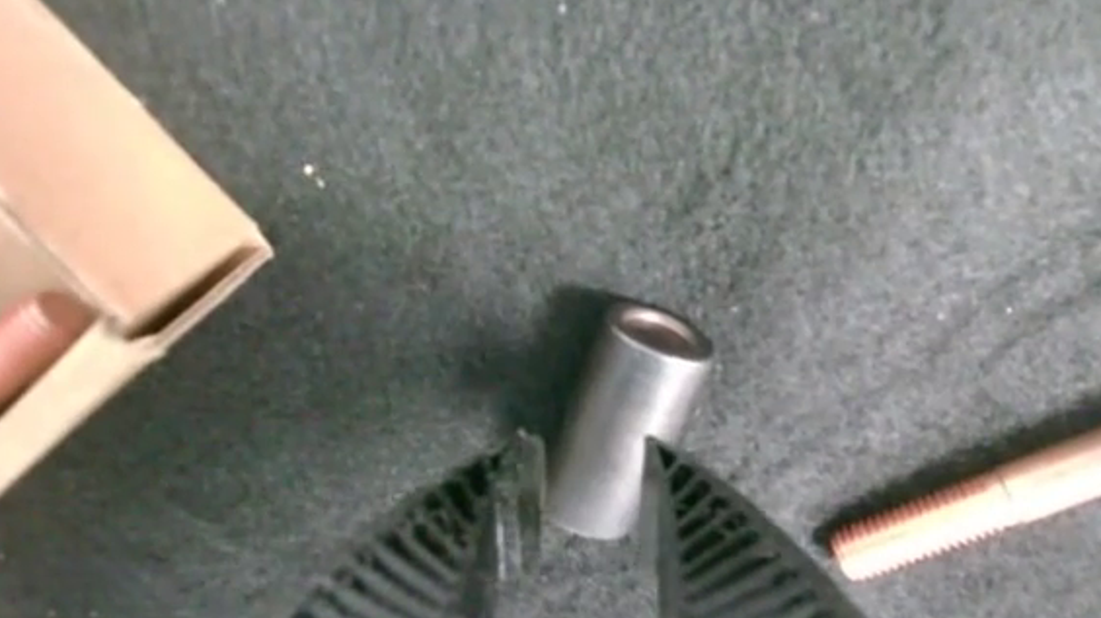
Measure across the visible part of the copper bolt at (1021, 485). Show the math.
Real span ≈ 1.1 cm
Edge pixels: (1013, 463), (1035, 519)
Apparent span = √((1035 - 1013)² + (519 - 463)²) = 60 px
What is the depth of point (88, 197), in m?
0.117
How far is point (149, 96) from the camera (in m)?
0.136
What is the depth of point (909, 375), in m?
0.147
